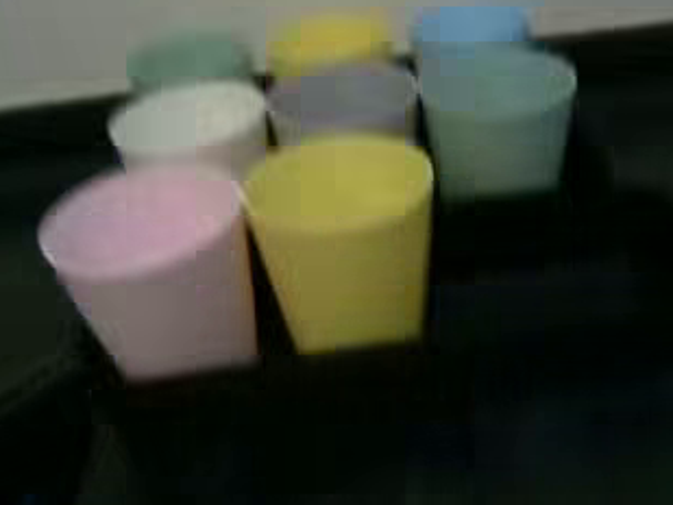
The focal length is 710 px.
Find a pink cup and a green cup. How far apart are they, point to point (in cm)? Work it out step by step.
Pink cup: at (140, 233), depth ~ 30.3 cm
Green cup: at (190, 57), depth ~ 48.5 cm
Difference across the image ~ 11.4 cm
Depth difference = 48.5 - 30.3 = 18.2 cm
Distance = sqrt(difference across the image**2 + depth difference**2) = sqrt(11.4**2 + 18.2**2) = 21.5 cm
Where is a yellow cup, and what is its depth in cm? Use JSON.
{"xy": [340, 192], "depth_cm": 30.5}
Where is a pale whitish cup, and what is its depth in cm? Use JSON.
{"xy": [194, 122], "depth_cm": 38.7}
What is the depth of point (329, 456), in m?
0.280
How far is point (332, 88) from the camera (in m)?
0.404
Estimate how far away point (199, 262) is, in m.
0.255
